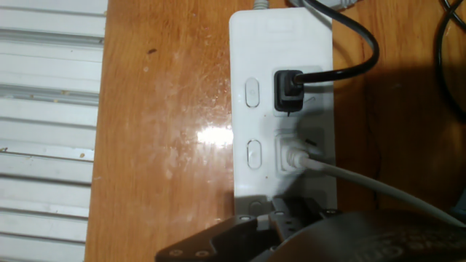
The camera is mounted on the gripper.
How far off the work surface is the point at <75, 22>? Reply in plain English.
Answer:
Measured up from the work surface, the point at <75, 22> is at 0.0 centimeters.
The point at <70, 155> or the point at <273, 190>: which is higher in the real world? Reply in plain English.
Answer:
Of the point at <70, 155> and the point at <273, 190>, the point at <273, 190> is higher.
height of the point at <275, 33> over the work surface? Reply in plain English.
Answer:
Relative to the work surface, the height of the point at <275, 33> is 3.0 centimeters.
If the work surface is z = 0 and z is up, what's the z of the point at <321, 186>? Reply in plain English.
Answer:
The point at <321, 186> is 4.1 centimeters above the work surface.
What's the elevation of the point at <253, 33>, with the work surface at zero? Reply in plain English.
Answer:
The point at <253, 33> is 3.1 centimeters above the work surface.
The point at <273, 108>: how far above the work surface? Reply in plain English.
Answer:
The point at <273, 108> is 3.0 centimeters above the work surface.
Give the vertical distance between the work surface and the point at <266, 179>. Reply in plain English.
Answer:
Relative to the work surface, the height of the point at <266, 179> is 4.4 centimeters.
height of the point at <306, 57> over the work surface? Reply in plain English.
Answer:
The point at <306, 57> is 2.9 centimeters above the work surface.
